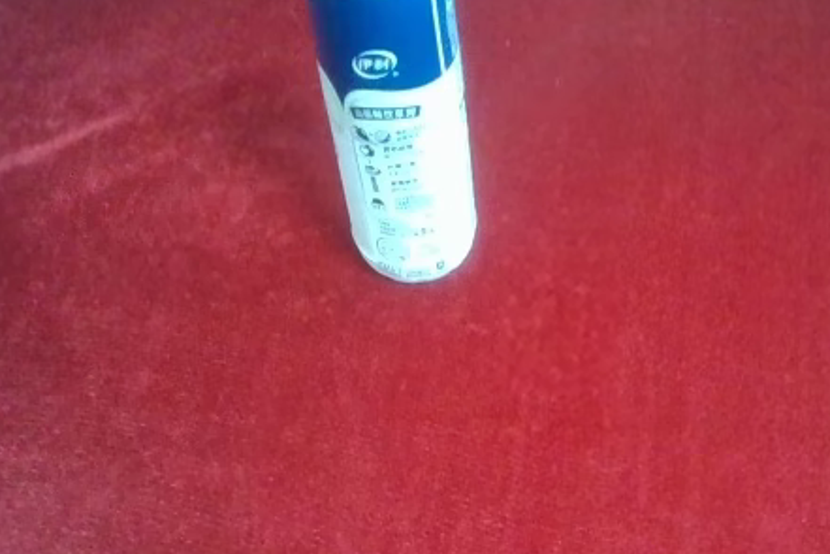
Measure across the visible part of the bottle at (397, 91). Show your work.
Real size ≈ 4.8 cm
Opposite edges: (323, 101), (463, 84)
Size in pixels = √((463 − 323)² + (101 − 84)²) = 141 px
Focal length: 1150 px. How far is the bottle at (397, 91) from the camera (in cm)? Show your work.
Distance from the camera = focal length × real size ÷ size in pixels = 1150 × 4.8 ÷ 141 = 39.1 cm
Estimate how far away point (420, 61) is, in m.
0.38
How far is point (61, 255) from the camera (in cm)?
47.9
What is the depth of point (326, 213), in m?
0.49
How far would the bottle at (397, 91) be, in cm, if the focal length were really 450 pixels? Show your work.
Distance from the camera = focal length × real size ÷ size in pixels = 450 × 4.8 ÷ 141 = 15.3 cm
